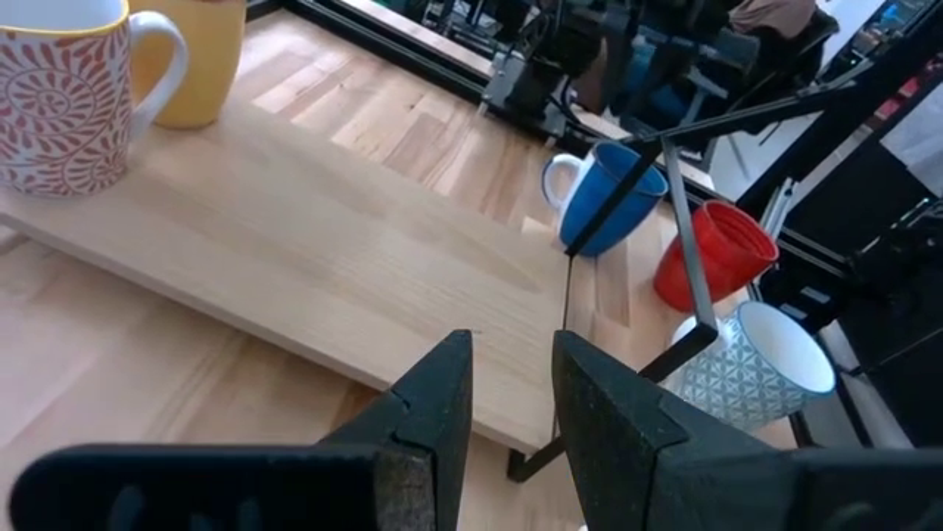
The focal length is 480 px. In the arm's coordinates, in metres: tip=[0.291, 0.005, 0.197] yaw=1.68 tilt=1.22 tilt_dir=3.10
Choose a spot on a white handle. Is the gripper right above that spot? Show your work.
White handle: pixel (149, 22)
Going straight down, the gripper lands: below the picture
Gap right in the picture ≈ -0.181 m
Gap up in the picture ≈ 0.214 m
Picture right, in the arm's axes = (cos(yaw), sin(yaw)) = (cos(1.68), sin(1.68)) = (-0.109, 0.994)
Picture up, in the arm's axes = (-sin(yaw), cos(yaw)) = (-0.994, -0.109)
Move = gap right × picture right + gap up × picture up = -0.181 × (-0.109, 0.994) + 0.214 × (-0.994, -0.109) = (-0.193, -0.203) m
Target = tip + move = (0.291, 0.005) + (-0.193, -0.203) = (0.098, -0.198) m
Length of the move = √((-0.193)² + (-0.203)²) = 0.280 m
Lined up (within 0.02 m)? 0.280 ≥ 0.02, so no
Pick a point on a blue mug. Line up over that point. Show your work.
Blue mug: pixel (610, 160)
Going straight down, the gripper lands: below the picture
Gap right in the picture ≈ 0.178 m
Gap up in the picture ≈ 0.371 m
Picture right, in the arm's axes = (cos(yaw), sin(yaw)) = (cos(1.68), sin(1.68)) = (-0.109, 0.994)
Picture up, in the arm's axes = (-sin(yaw), cos(yaw)) = (-0.994, -0.109)
Move = gap right × picture right + gap up × picture up = 0.178 × (-0.109, 0.994) + 0.371 × (-0.994, -0.109) = (-0.388, 0.136) m
Target = tip + move = (0.291, 0.005) + (-0.388, 0.136) = (-0.097, 0.141) m
Length of the move = √((-0.388)² + 0.136²) = 0.411 m
Lined up before moving (within 0.02 m)? 0.411 ≥ 0.02, so no
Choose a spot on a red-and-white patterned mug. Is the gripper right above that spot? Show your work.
Red-and-white patterned mug: pixel (69, 120)
Going straight down, the gripper lands: below the picture
Gap right in the picture ≈ -0.194 m
Gap up in the picture ≈ 0.160 m
Picture right, in the arm's axes = (cos(yaw), sin(yaw)) = (cos(1.68), sin(1.68)) = (-0.109, 0.994)
Picture up, in the arm's axes = (-sin(yaw), cos(yaw)) = (-0.994, -0.109)
Move = gap right × picture right + gap up × picture up = -0.194 × (-0.109, 0.994) + 0.160 × (-0.994, -0.109) = (-0.138, -0.210) m
Target = tip + move = (0.291, 0.005) + (-0.138, -0.210) = (0.153, -0.205) m
Length of the move = √((-0.138)² + (-0.210)²) = 0.251 m
Lined up (within 0.02 m)? 0.251 ≥ 0.02, so no
